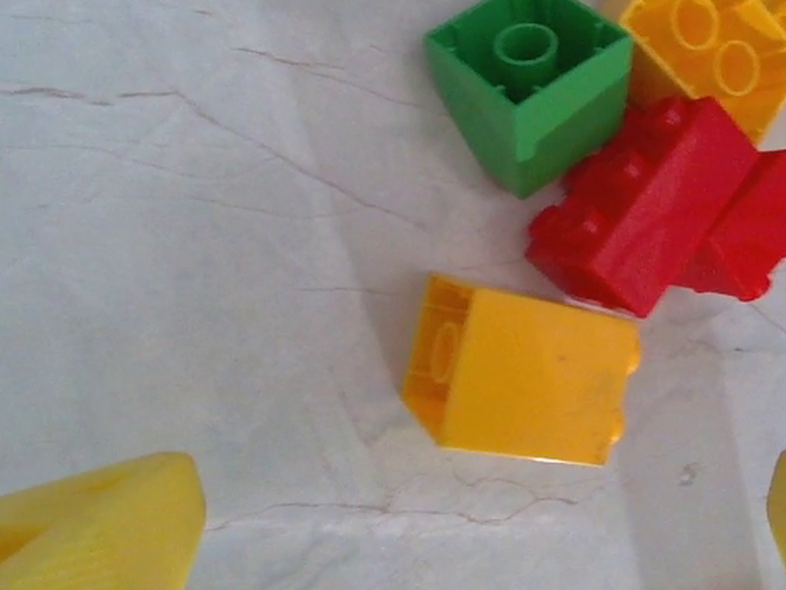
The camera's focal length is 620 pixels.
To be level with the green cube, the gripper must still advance 6.3 centimetres.
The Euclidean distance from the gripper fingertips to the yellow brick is 3.1 centimetres.
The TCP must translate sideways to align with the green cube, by 1.0 centimetres to the right.
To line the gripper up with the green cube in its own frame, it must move 4.9 centimetres up.
